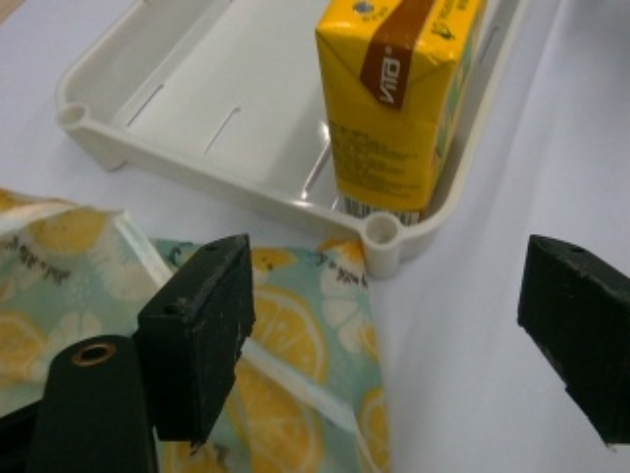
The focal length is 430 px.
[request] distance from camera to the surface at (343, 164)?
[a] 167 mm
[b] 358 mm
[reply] [a]
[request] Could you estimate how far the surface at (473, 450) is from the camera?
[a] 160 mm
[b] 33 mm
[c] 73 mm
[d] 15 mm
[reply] [a]
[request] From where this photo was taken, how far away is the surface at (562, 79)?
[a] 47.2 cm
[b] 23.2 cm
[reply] [b]
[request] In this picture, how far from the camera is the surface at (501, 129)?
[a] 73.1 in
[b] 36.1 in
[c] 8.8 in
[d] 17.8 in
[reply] [c]
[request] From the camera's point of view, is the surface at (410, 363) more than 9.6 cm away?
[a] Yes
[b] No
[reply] [a]
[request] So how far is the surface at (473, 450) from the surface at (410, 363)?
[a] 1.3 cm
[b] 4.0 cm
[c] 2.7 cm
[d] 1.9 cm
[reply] [b]
